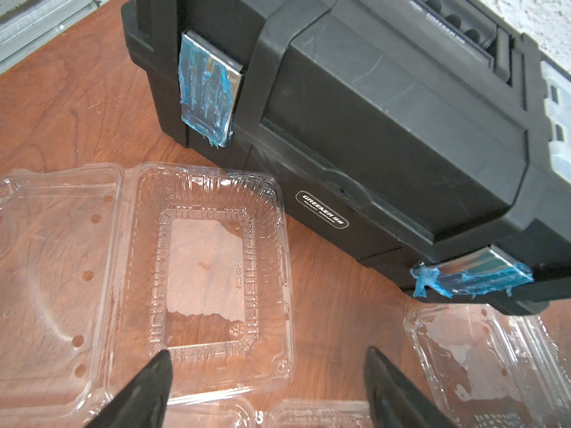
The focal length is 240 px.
Which of the empty container near (206, 273) or the point at (59, 30) is the shorter distance from the camera? -> empty container near (206, 273)
depth of the point at (334, 241)
In cm, please. A rough figure will do. Leave out the unit. -> 29
From the camera, how far is the point at (464, 65), in cm? A rough figure will do. Leave out the unit. -> 16
Can you tell how far the point at (538, 293) is from the camera, in cm? A rough figure will do. Leave out the unit. -> 19
Depth estimate for the point at (191, 216), please. In cm, please. A rough figure will do. Leave out the unit. -> 25
How far is the point at (207, 257) from me, looking through this camera, in cm? A rough figure will do. Leave out the unit. -> 24
